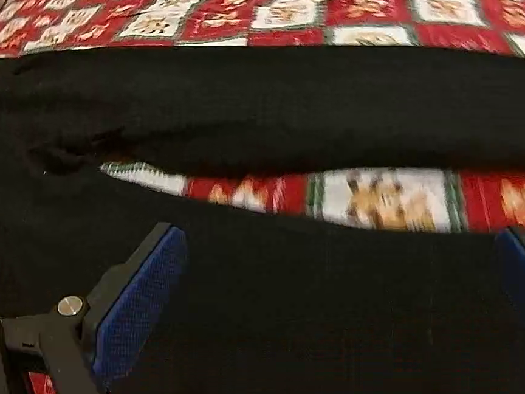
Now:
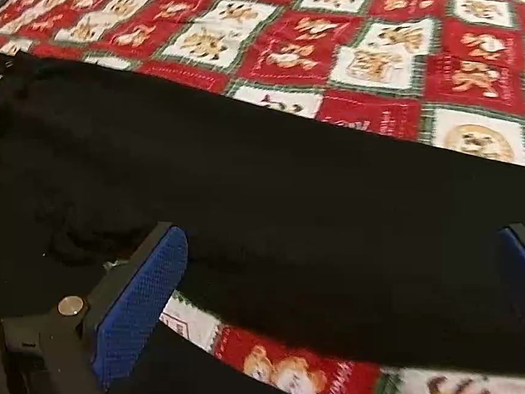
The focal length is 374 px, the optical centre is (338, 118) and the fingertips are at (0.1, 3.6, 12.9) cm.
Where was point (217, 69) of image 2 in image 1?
[164, 37]
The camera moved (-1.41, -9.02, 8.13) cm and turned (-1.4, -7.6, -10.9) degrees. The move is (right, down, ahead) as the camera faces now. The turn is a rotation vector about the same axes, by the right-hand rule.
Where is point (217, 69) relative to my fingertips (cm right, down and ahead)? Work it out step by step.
In image 1: (164, 37)
Lens distortion: too large to triangulate
Depth ≈ 33.5 cm
Right of the camera ≈ -11.3 cm
Down from the camera ≈ -4.6 cm
From the fingertips = (right, down, depth) − fingertips = (-11.3, -4.6, 33.5) − (0.1, 3.6, 12.9) = (-11.4, -8.2, 20.6) cm
Between the fingers? no
